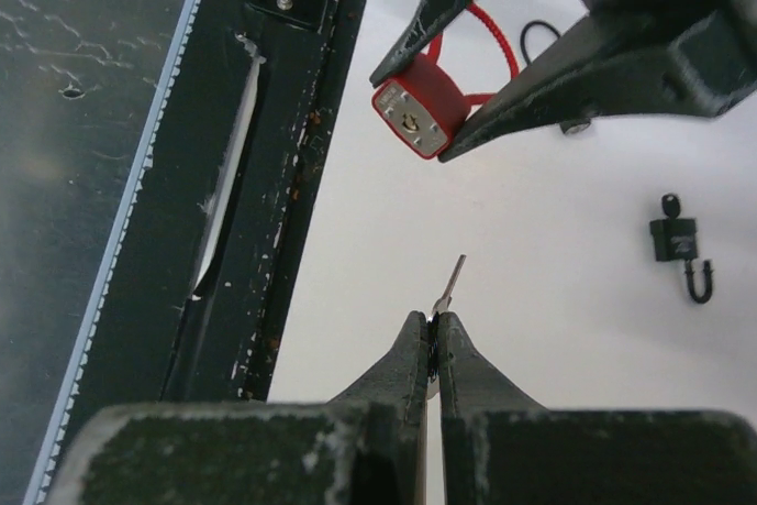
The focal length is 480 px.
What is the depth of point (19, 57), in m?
0.384
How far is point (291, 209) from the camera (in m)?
0.441
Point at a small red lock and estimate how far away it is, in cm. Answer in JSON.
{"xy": [420, 101], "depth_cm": 17.8}
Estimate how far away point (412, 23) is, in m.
0.155
